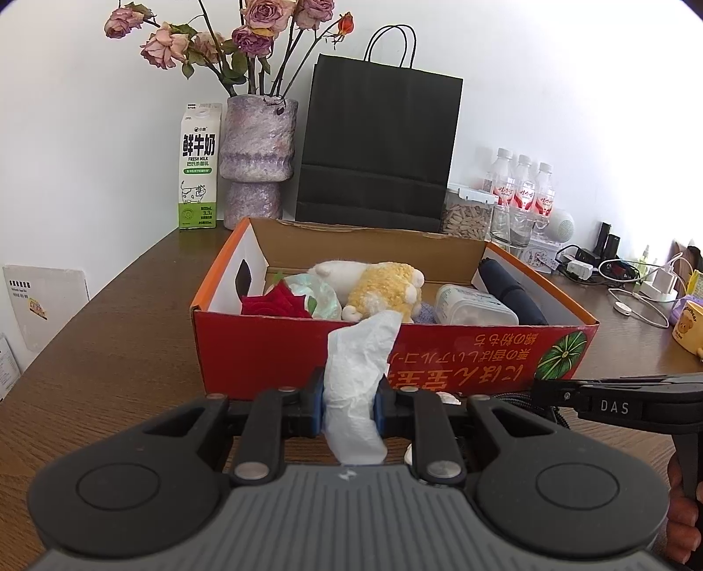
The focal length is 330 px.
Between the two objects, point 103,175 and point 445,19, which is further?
point 103,175

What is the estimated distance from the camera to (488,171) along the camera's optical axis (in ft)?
2.060

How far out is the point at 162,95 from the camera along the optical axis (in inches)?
20.29

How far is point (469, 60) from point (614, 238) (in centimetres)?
61.5

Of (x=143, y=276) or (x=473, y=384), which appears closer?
(x=473, y=384)

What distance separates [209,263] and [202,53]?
0.341 meters

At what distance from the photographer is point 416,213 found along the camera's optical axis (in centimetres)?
56.6

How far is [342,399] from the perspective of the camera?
0.114 metres

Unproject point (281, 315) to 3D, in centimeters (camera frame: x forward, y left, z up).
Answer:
(21.5, 4.4, -1.4)

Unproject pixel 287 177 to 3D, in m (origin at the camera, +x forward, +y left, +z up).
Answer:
(0.539, 0.107, 0.203)

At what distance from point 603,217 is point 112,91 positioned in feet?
4.294

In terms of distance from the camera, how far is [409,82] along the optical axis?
1.557ft

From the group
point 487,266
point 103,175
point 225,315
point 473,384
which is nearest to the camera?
point 225,315

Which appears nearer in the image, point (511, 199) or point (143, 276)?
point (143, 276)

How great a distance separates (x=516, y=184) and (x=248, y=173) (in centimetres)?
55.1

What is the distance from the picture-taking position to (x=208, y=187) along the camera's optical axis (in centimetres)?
53.5

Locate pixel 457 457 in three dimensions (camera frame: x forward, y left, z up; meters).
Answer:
(0.063, -0.024, -0.036)

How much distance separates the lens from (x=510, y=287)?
0.980ft

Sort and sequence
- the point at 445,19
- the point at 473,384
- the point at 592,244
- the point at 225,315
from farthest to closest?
the point at 592,244, the point at 445,19, the point at 473,384, the point at 225,315

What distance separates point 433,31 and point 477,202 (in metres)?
0.387

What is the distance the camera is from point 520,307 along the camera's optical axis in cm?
27.8

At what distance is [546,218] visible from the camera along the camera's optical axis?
0.654 metres

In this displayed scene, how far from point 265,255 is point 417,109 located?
36.0 centimetres
